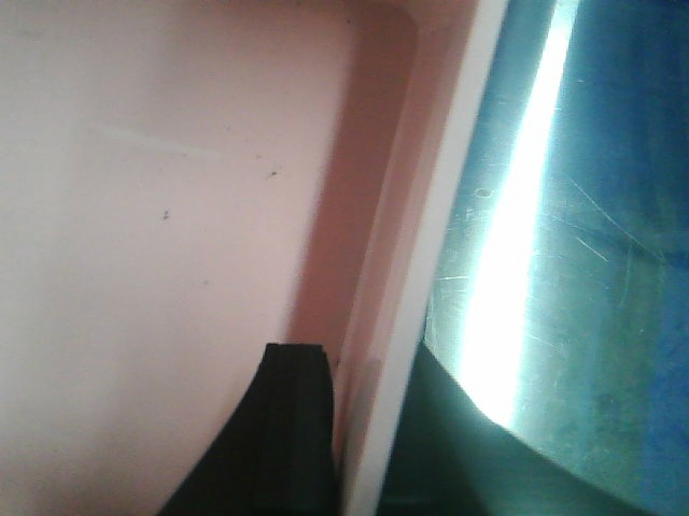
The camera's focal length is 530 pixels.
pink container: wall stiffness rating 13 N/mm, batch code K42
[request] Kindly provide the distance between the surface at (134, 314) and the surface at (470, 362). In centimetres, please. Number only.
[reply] 17.8
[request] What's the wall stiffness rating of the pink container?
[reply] The pink container's wall stiffness rating is 13 N/mm.
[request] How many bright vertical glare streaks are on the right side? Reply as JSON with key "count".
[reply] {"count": 1}
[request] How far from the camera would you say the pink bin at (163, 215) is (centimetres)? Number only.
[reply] 16.8
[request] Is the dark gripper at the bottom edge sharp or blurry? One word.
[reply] Blurry
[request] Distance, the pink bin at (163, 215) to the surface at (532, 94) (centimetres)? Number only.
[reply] 24.9
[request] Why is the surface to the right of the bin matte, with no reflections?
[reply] It's not matte, it's shiny with a bright glare streak.
